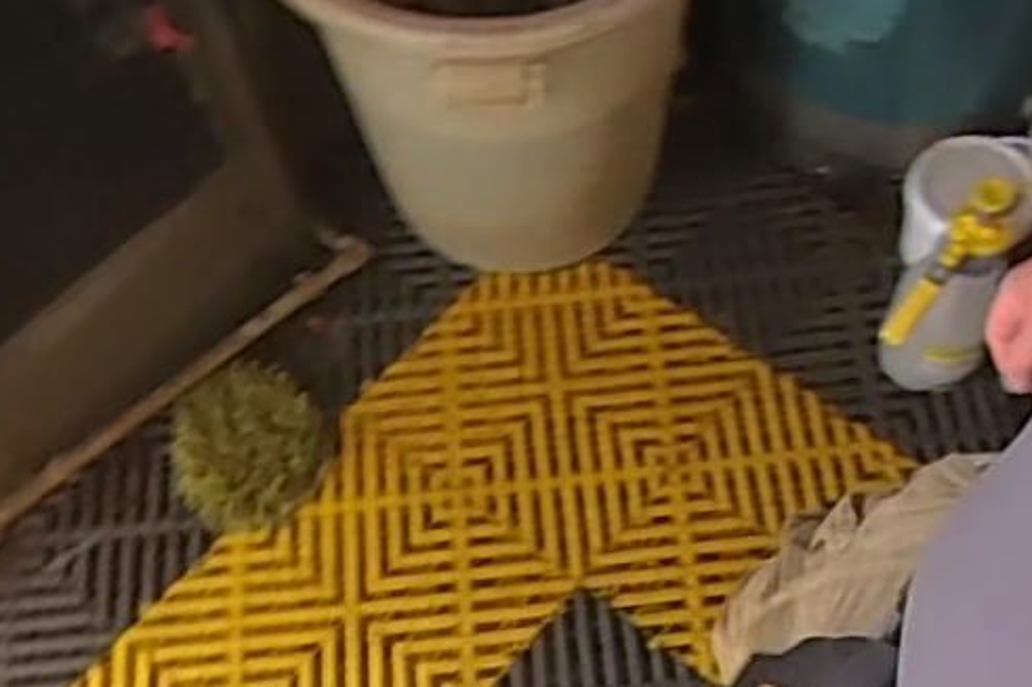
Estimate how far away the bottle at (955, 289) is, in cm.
150.7
